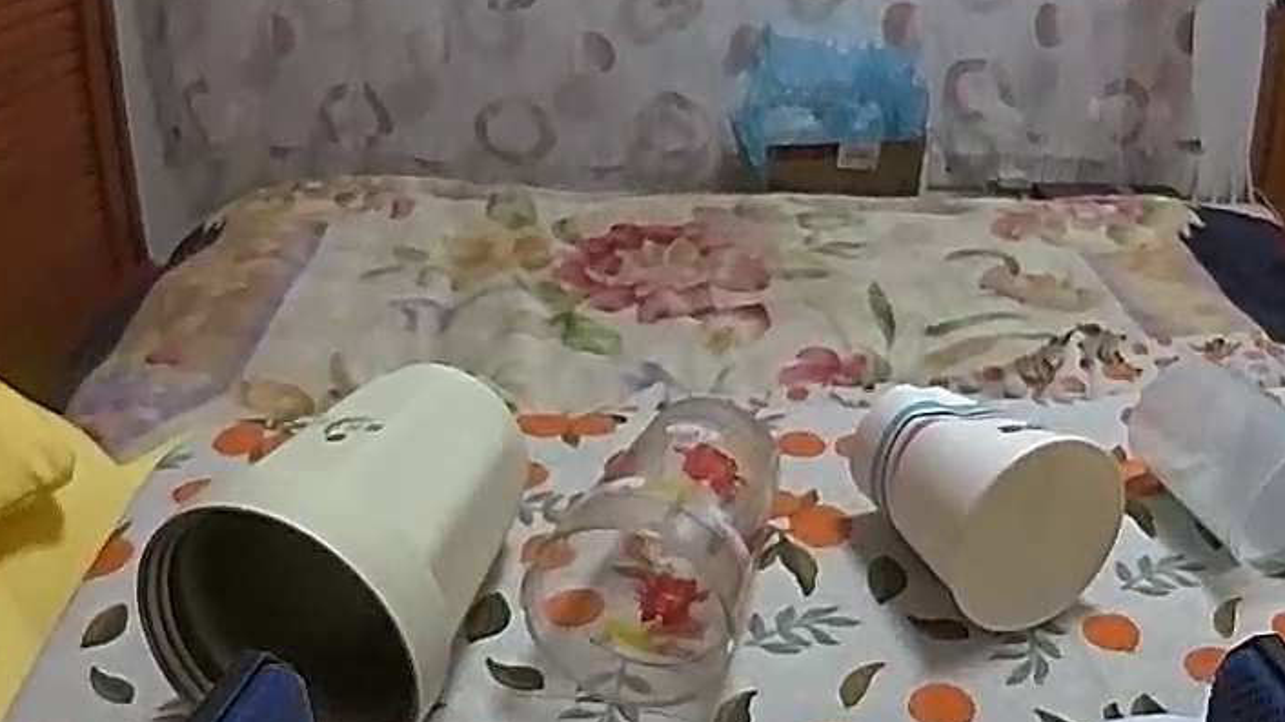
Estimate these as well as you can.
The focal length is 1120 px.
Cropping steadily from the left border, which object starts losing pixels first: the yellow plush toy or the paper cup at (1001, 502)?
the yellow plush toy
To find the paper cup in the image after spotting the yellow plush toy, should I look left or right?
right
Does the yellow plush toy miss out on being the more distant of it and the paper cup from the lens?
no
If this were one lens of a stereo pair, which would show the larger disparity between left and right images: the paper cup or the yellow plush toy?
the paper cup
